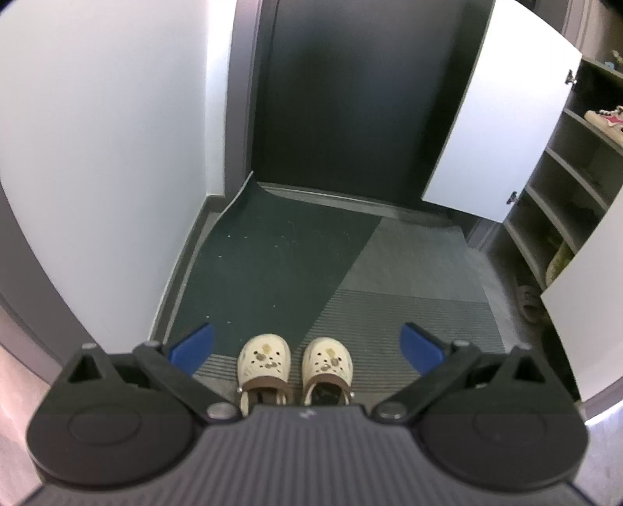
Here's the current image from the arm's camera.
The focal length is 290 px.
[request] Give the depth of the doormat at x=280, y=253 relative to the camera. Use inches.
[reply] ~33.6 in
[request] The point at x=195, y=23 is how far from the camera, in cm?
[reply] ~45.1 cm
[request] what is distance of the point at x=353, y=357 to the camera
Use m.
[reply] ~0.665 m
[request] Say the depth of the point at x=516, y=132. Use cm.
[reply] ~68.1 cm
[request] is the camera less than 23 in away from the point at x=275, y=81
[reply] No
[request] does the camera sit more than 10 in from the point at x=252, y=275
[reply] Yes
